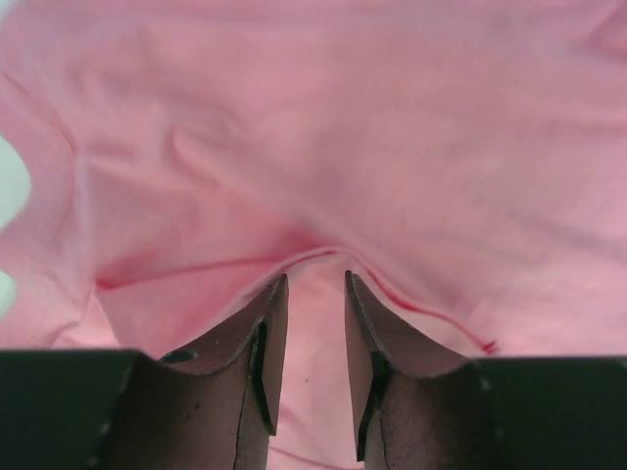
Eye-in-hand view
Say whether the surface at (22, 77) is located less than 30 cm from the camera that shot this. yes
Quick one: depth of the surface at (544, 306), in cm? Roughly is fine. Depth: 19 cm.
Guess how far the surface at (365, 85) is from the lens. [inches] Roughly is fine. That's 6 in.
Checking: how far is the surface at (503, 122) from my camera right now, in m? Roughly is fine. Estimated at 0.17 m.
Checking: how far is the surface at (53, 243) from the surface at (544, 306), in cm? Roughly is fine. Close to 24 cm.
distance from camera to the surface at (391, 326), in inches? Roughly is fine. 4 in from the camera.
